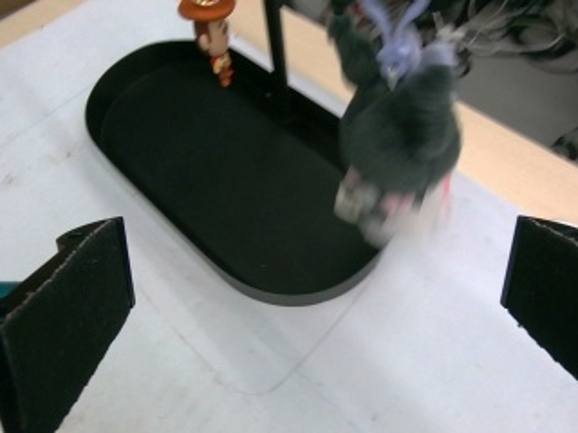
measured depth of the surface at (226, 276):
27.3 centimetres
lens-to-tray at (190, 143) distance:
34.8 centimetres
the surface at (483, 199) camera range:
31.1 centimetres
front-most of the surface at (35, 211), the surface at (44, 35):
The surface at (35, 211)
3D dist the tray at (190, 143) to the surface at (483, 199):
24.8 centimetres
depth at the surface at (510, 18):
133.0 centimetres
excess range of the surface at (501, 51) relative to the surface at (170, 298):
99.8 centimetres
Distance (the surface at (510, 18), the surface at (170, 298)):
151.6 centimetres
